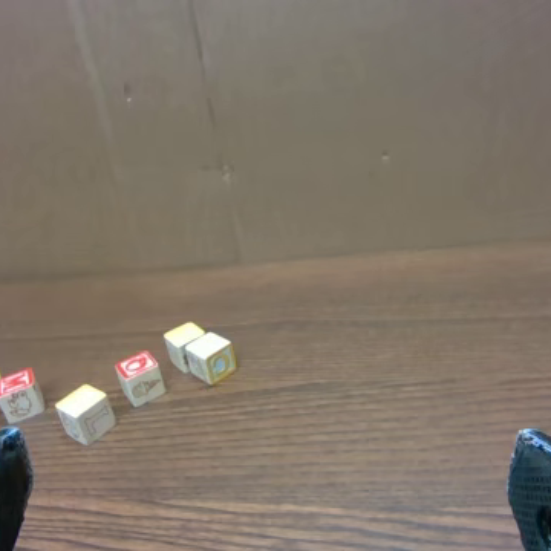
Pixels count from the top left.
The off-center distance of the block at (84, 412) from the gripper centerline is 139 millimeters to the left.
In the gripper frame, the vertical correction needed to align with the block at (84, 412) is 181 millimeters down.
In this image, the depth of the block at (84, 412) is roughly 376 millimeters.
